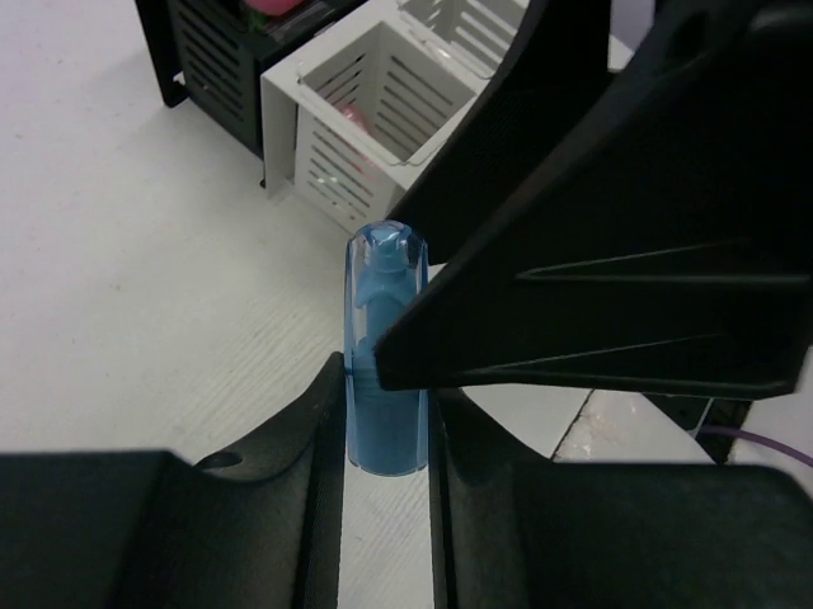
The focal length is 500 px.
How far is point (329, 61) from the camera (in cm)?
28.1
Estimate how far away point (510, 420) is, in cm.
36.7
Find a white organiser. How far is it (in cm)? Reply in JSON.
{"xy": [365, 69], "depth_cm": 32.2}
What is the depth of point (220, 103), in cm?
35.2
